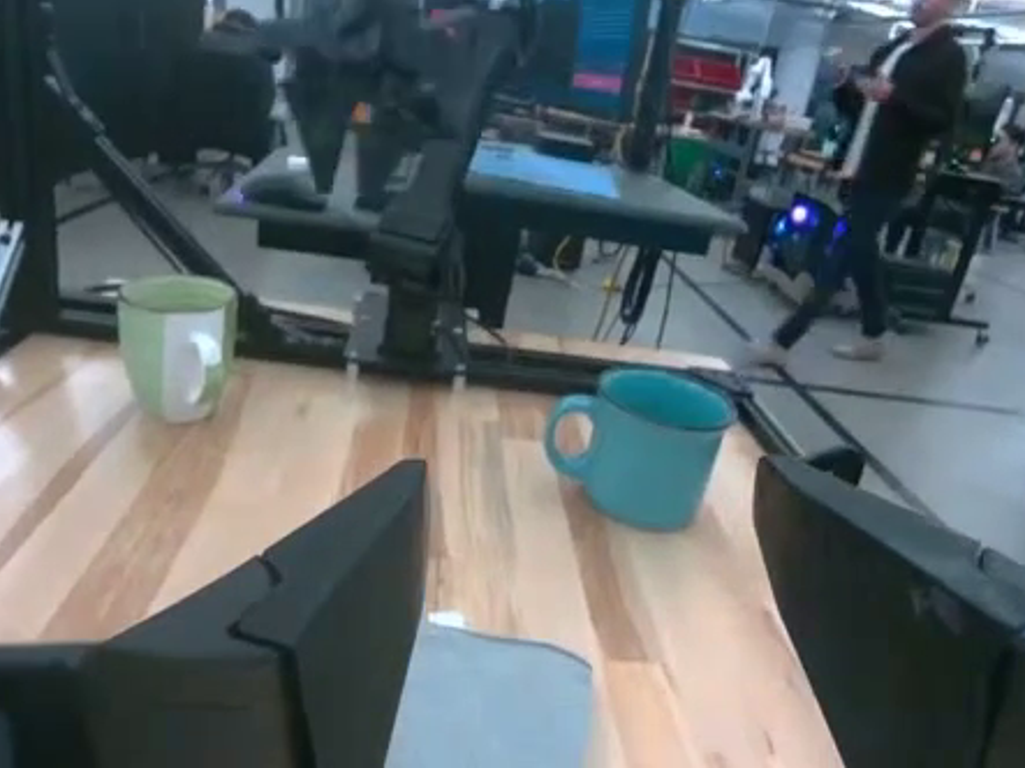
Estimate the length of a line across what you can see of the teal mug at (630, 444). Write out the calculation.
Physical size ≈ 13.2 cm
Opposite edges: (602, 513), (662, 370)
Size in the image = √((662 - 602)² + (513 - 370)²) = 155 px
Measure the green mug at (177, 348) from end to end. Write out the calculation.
Physical size ≈ 12.1 cm
Opposite edges: (177, 274), (177, 422)
Size in the image = 422 - 274 = 148 px
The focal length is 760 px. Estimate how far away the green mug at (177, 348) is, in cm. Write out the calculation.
Depth = focal length × physical size / size in the image = 760 × 12.1 / 148 = 62.1 cm
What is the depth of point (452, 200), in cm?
72.5
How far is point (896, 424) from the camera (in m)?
3.233
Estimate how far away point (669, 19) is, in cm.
149.5
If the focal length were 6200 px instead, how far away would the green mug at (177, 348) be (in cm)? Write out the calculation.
Depth = focal length × physical size / size in the image = 6200 × 12.1 / 148 = 506.9 cm
